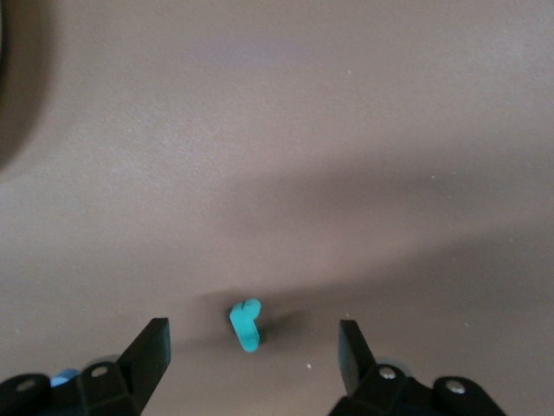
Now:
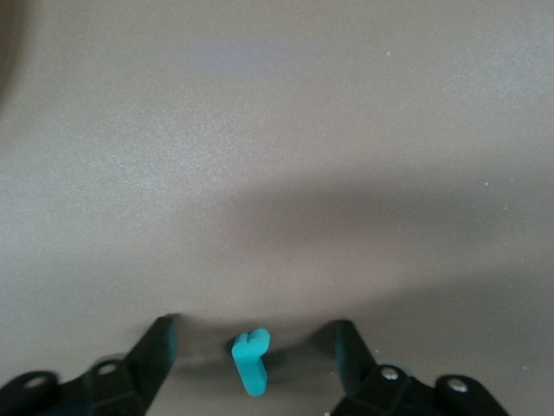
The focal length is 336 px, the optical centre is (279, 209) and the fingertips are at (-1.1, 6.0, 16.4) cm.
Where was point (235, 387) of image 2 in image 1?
[233, 345]
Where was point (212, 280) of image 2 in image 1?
[212, 260]
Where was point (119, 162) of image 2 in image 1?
[134, 167]
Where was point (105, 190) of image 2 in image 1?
[123, 190]
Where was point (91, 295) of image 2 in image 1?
[115, 275]
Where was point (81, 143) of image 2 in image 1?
[103, 153]
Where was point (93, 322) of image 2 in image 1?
[118, 297]
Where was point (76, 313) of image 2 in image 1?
[104, 290]
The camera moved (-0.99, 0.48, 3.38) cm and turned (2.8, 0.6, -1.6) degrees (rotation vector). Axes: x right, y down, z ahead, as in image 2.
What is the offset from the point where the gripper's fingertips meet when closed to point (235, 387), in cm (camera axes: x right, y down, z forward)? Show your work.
Match in image 1: (233, 345)
Lens distortion: small
Without the rotation = (233, 345) rotated by (-2.8, -0.6, 1.6) degrees = (224, 363)
Disparity in y = 363 - 387 = -24 px
Pixels from centre = 363 - 209 = 154 px
Depth = (focal length * move down - pixels from centre * move ahead) / disparity = (336 * 0.48 - 154 * 3.38) / (-24) = (161.28 - 520.52) / (-24) = -359.24 / (-24) = 15.0 cm
Right of the camera = (x - centre x) * depth / focal length = (235 - 279) * 15.0 / 336 = -2.0 cm
Down from the camera = (y - centre y) * depth / focal length = (387 - 209) * 15.0 / 336 = 7.9 cm
From the fingertips = (right, down, depth) - fingertips = (-2.0, 7.9, 15.0) - (-1.1, 6.0, 16.4) = (-0.9, 1.9, -1.4) cm
If I closed now, would that point be between the fingertips? no
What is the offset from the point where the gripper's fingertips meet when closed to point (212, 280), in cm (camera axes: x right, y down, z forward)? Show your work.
Match in image 1: (212, 260)
Lens distortion: small
Without the rotation = (212, 260) rotated by (-2.8, -0.6, 1.6) degrees = (206, 275)
Disparity in x = 206 - 212 = -6 px, too small to triangulate
Depth by eye ~ 14.9 cm
Right of the camera = (x - centre x) * depth / focal length = (212 - 279) * 14.9 / 336 = -3.0 cm
Down from the camera = (y - centre y) * depth / focal length = (280 - 209) * 14.9 / 336 = 3.1 cm
From the fingertips = (right, down, depth) - fingertips = (-3.0, 3.1, 14.9) - (-1.1, 6.0, 16.4) = (-1.9, -2.9, -1.5) cm
If I closed now, would that point be between the fingertips? no
